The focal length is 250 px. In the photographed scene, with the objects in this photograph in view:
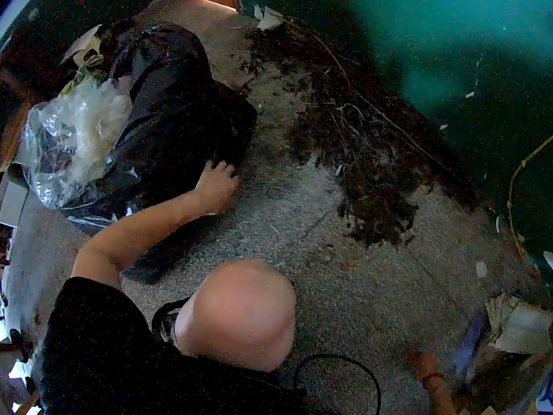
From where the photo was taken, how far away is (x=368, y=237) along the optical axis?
58.7cm

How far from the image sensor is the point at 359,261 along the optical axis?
581mm

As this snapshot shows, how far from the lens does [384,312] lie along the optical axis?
0.53 meters

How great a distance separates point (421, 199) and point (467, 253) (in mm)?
208

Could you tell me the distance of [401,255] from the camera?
1.856 ft

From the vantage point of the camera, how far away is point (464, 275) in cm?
50.3

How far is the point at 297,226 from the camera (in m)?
0.62

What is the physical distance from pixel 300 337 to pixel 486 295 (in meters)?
0.53

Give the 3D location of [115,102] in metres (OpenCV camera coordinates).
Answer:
(-0.314, -0.198, 0.364)

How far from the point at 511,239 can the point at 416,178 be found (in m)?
0.38

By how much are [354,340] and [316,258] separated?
231mm

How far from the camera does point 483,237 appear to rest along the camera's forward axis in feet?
1.69

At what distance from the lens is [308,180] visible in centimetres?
64.6

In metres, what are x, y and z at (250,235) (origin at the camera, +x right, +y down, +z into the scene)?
(-0.068, 0.072, 0.632)

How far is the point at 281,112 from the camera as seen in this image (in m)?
0.71

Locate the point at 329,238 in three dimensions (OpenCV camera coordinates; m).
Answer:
(0.131, 0.076, 0.601)

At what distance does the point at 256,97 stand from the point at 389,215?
54.1cm
